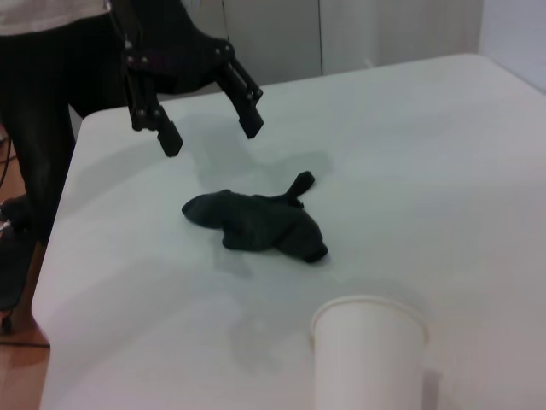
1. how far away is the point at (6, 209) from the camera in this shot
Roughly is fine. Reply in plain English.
Roughly 154 centimetres from the viewpoint.
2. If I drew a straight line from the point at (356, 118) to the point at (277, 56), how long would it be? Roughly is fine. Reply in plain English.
That's roughly 137 centimetres.
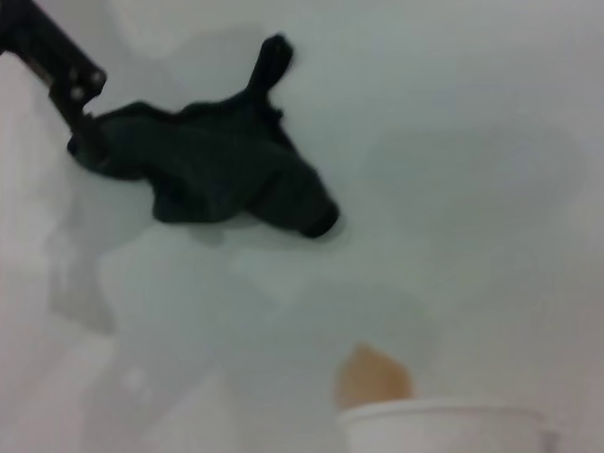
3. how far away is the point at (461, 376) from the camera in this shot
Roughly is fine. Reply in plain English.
Roughly 29 centimetres from the viewpoint.
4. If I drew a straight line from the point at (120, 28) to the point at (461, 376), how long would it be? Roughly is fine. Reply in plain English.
That's roughly 31 centimetres.
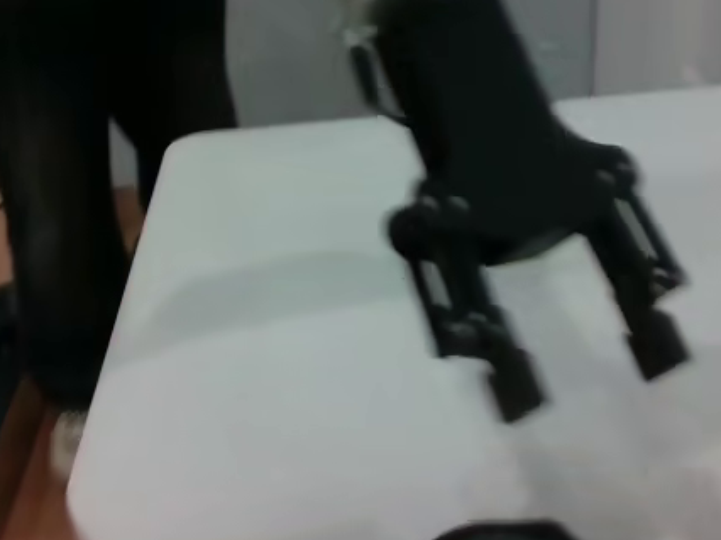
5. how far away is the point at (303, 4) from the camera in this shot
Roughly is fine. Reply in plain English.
Roughly 183 centimetres from the viewpoint.
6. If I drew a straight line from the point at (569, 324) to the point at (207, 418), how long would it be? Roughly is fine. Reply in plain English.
That's roughly 19 centimetres.
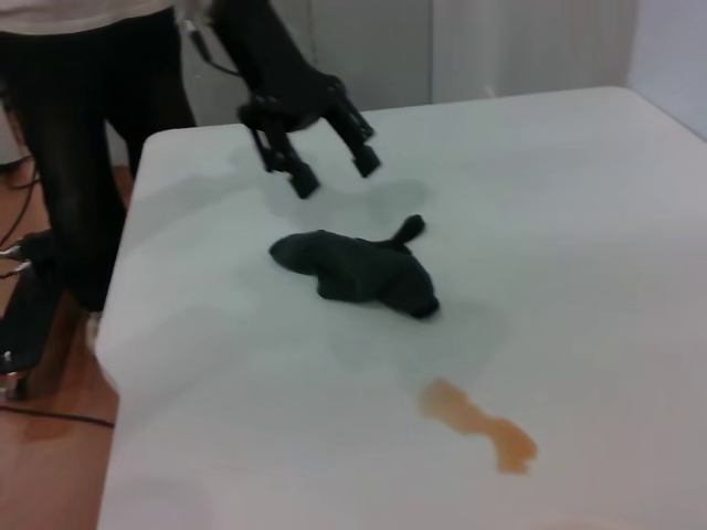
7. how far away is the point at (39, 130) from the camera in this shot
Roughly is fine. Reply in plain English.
Roughly 123 centimetres from the viewpoint.
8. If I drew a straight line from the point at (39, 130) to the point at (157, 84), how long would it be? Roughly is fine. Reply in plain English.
That's roughly 23 centimetres.
